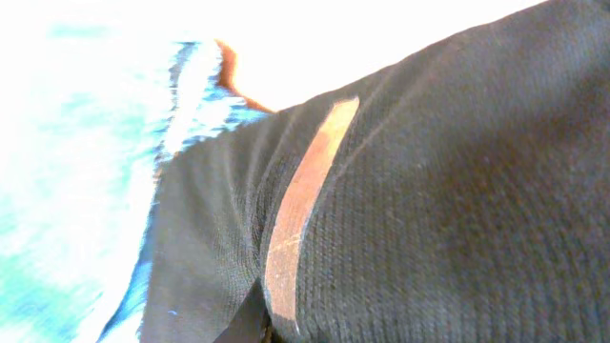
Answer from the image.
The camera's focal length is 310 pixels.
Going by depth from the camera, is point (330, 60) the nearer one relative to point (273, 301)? no
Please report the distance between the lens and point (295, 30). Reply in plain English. The camera is 239 millimetres from point (295, 30).
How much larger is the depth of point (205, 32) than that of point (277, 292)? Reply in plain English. Something like 191 millimetres.
